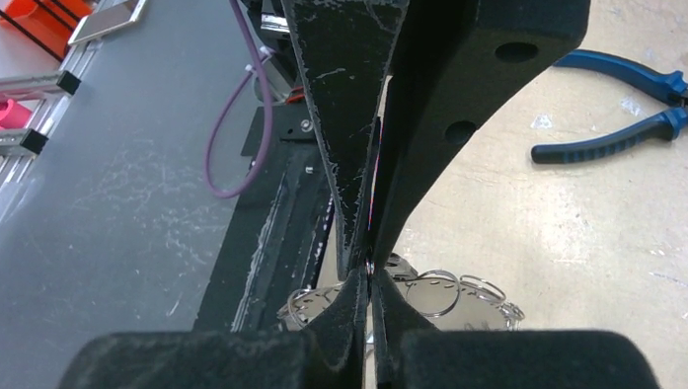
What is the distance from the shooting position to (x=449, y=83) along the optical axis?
88mm

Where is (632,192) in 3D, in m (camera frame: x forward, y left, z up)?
(0.304, -0.216, 0.002)

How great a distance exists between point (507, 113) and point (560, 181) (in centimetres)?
8.1

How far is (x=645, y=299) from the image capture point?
0.893 feet

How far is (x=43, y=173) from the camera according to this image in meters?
0.634

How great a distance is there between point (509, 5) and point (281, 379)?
0.219 feet

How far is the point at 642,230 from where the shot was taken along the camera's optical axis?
0.952 ft

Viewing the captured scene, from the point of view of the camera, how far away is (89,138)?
0.627 metres

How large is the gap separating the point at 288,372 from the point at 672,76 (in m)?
0.388

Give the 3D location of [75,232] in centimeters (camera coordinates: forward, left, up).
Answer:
(54.4, 32.6, -4.6)

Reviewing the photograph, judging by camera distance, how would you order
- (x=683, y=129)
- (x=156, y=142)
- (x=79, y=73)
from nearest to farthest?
1. (x=683, y=129)
2. (x=156, y=142)
3. (x=79, y=73)

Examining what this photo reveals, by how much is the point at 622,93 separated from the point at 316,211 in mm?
288

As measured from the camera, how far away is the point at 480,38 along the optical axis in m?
0.073

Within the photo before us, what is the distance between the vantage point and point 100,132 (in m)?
0.621

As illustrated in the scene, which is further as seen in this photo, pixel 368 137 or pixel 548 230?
pixel 548 230

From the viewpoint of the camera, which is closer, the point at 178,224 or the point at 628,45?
the point at 628,45

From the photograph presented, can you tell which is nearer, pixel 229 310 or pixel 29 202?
pixel 229 310

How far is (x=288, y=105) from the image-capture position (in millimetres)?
481

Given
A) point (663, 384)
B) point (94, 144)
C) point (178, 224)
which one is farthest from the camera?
point (94, 144)

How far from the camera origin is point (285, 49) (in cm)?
42.6

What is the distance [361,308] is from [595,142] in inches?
11.52

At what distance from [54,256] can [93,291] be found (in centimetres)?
9.9

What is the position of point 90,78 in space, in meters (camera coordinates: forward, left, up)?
(0.702, 0.400, 0.184)
